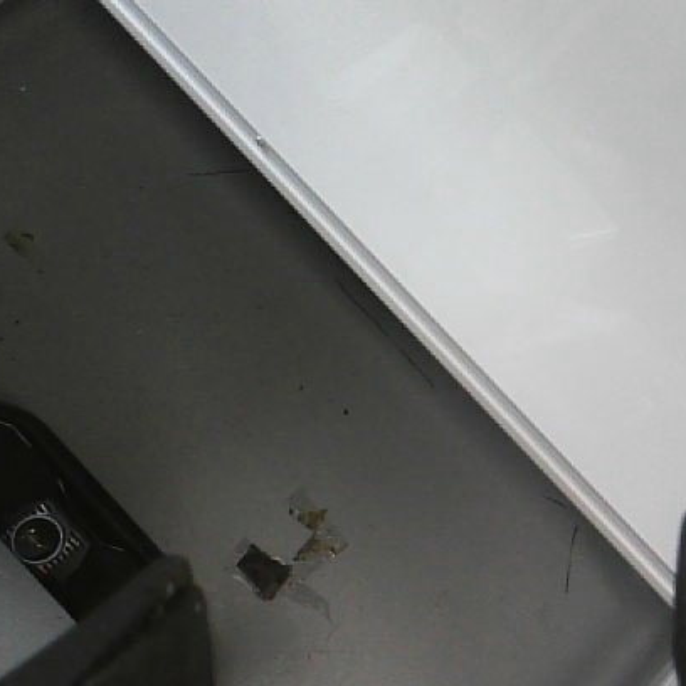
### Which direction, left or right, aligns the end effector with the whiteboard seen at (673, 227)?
Right, that's it.

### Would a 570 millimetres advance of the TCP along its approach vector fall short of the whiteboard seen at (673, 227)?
no

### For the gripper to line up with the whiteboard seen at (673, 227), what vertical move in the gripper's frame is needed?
Looks like 12 millimetres up.

